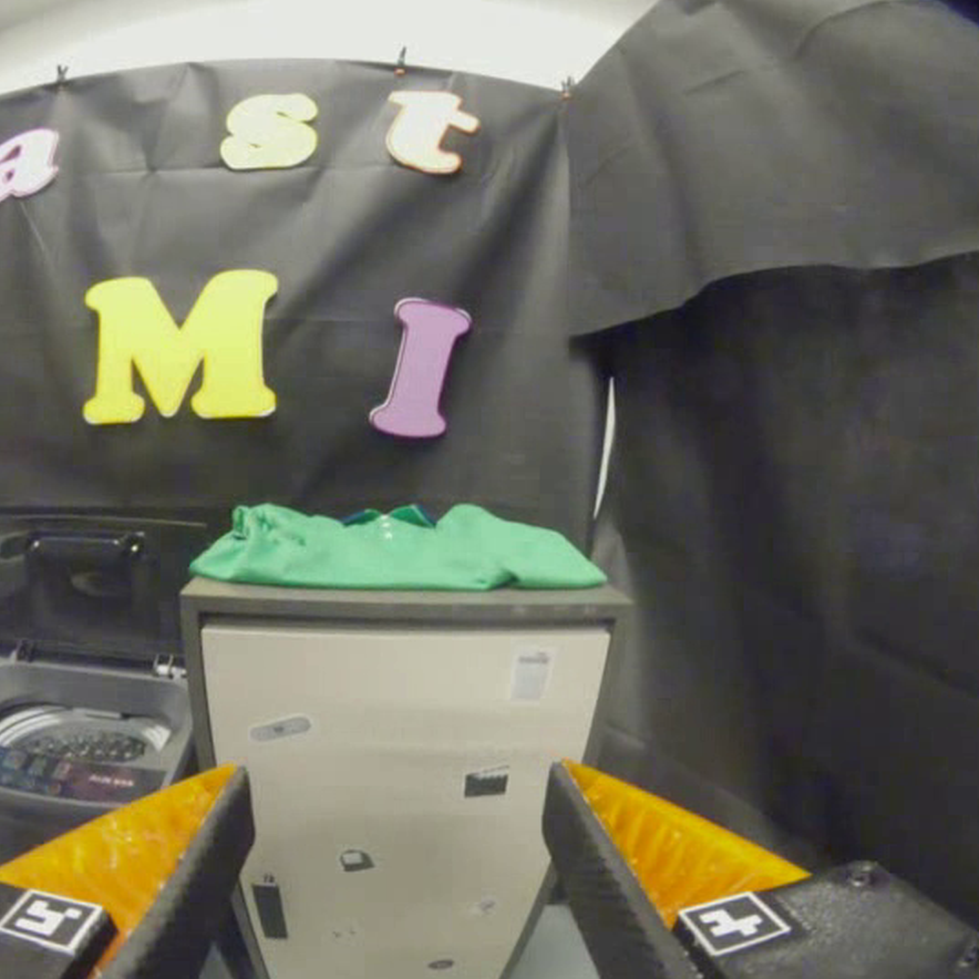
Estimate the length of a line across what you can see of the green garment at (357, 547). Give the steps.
Physical span ≈ 37.6 cm
Opposite edges: (210, 547), (575, 547)
Span in the image = 575 − 210 = 365 px
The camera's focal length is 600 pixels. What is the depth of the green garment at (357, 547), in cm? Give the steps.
Distance from the camera = focal length × physical span ÷ span in the image = 600 × 37.6 ÷ 365 = 61.8 cm
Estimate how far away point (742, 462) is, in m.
0.717
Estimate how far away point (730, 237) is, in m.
0.525
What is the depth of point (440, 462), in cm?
115.7
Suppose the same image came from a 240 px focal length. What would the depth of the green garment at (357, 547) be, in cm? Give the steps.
Distance from the camera = focal length × physical span ÷ span in the image = 240 × 37.6 ÷ 365 = 24.7 cm
